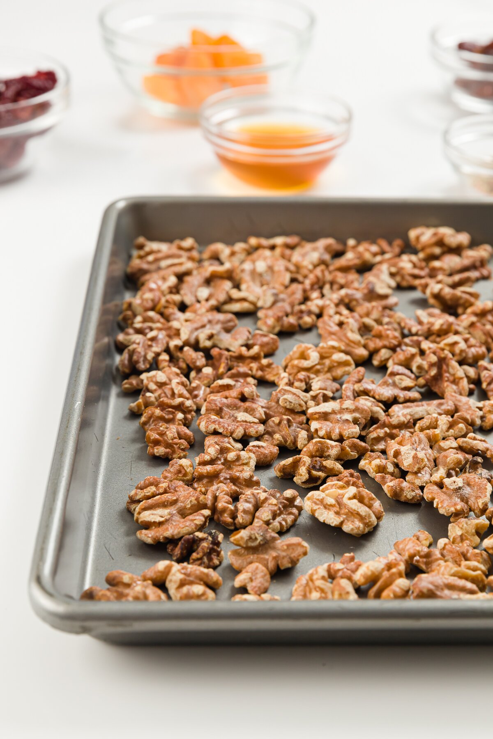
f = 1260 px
In this image, the depth of the honey is roughly 683 mm.
Seen from the camera, the bowl rim at (265, 151) lies at a depth of 684 mm.
The extra depth of point (143, 57) over point (106, 456) is 256 mm.
